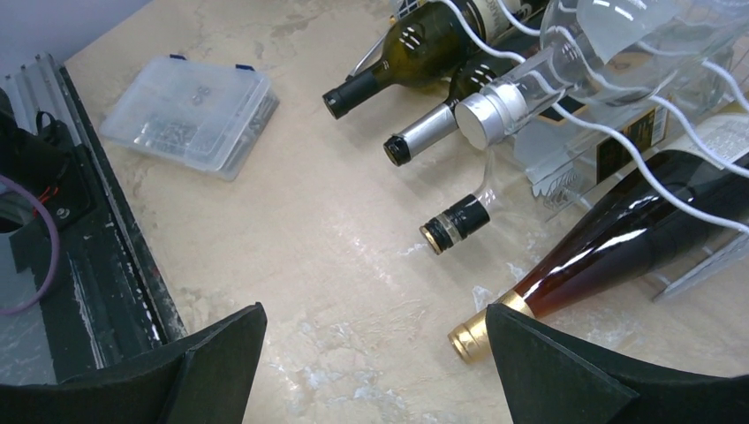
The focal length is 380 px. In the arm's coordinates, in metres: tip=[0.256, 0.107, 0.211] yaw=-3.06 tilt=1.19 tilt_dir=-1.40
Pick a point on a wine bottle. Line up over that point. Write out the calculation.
Wine bottle: pixel (635, 233)
Spot straight below the gripper: (431, 360)
Gap right in the image ~ 0.157 m
Gap up in the image ~ 0.072 m
Image right, in the arm's axes = (cos(yaw), sin(yaw)) = (cos(-3.06), sin(-3.06)) = (-0.997, -0.082)
Image up, in the arm's axes = (-sin(yaw), cos(yaw)) = (0.082, -0.997)
Move = gap right * image right + gap up * image up = 0.157 * (-0.997, -0.082) + 0.072 * (0.082, -0.997) = (-0.151, -0.085) m
Target = tip + move = (0.256, 0.107) + (-0.151, -0.085) = (0.105, 0.022) m
Distance to move = sqrt((-0.151)**2 + (-0.085)**2) = 0.173 m
Lined up before moving (within 0.02 m)? 0.173 >= 0.02, so no
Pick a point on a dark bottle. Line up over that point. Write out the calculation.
Dark bottle: pixel (485, 66)
Spot straight below the gripper: (431, 360)
Gap right in the image ~ 0.076 m
Gap up in the image ~ 0.250 m
Image right, in the arm's axes = (cos(yaw), sin(yaw)) = (cos(-3.06), sin(-3.06)) = (-0.997, -0.082)
Image up, in the arm's axes = (-sin(yaw), cos(yaw)) = (0.082, -0.997)
Move = gap right * image right + gap up * image up = 0.076 * (-0.997, -0.082) + 0.250 * (0.082, -0.997) = (-0.055, -0.255) m
Target = tip + move = (0.256, 0.107) + (-0.055, -0.255) = (0.201, -0.148) m
Distance to move = sqrt((-0.055)**2 + (-0.255)**2) = 0.261 m
Lined up before moving (within 0.02 m)? 0.261 >= 0.02, so no
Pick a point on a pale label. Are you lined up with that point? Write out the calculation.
Pale label: pixel (724, 128)
Spot straight below the gripper: (431, 360)
Gap right in the image ~ 0.229 m
Gap up in the image ~ 0.140 m
Image right, in the arm's axes = (cos(yaw), sin(yaw)) = (cos(-3.06), sin(-3.06)) = (-0.997, -0.082)
Image up, in the arm's axes = (-sin(yaw), cos(yaw)) = (0.082, -0.997)
Move = gap right * image right + gap up * image up = 0.229 * (-0.997, -0.082) + 0.140 * (0.082, -0.997) = (-0.217, -0.158) m
Target = tip + move = (0.256, 0.107) + (-0.217, -0.158) = (0.039, -0.051) m
Distance to move = sqrt((-0.217)**2 + (-0.158)**2) = 0.268 m
Lined up (within 0.02 m)? 0.268 >= 0.02, so no
